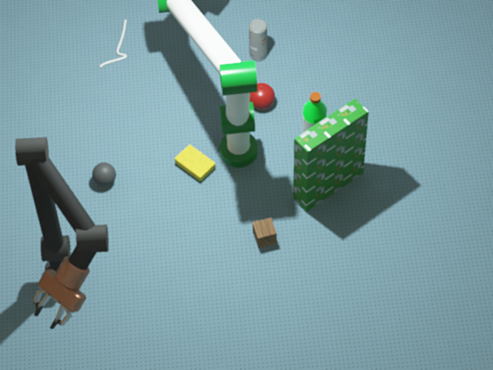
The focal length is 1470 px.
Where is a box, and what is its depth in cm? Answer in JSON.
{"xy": [330, 155], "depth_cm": 385.3}
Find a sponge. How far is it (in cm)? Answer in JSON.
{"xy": [195, 163], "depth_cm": 405.7}
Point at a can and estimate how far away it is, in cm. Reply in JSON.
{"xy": [258, 39], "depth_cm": 420.5}
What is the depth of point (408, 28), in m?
4.346
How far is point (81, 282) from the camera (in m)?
3.435
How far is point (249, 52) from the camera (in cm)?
428.1
